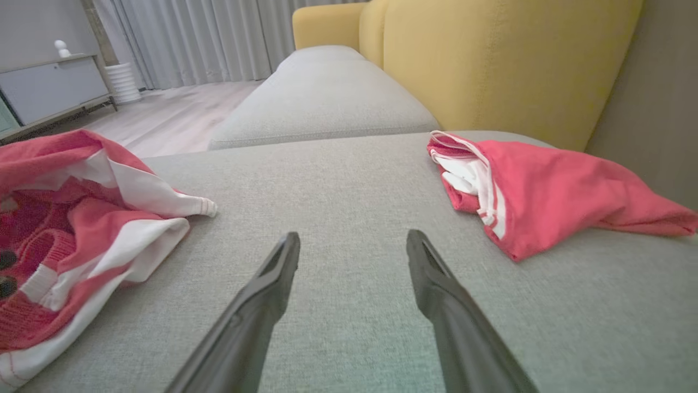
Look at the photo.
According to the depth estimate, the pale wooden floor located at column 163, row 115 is 219.5 cm from the camera.
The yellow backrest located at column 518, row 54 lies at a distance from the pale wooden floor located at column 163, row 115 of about 259.1 cm.
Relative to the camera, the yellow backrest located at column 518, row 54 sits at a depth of 48.4 cm.
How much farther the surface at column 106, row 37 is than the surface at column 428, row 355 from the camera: 236.8 cm.
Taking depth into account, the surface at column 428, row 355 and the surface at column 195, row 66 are 415.1 cm apart.
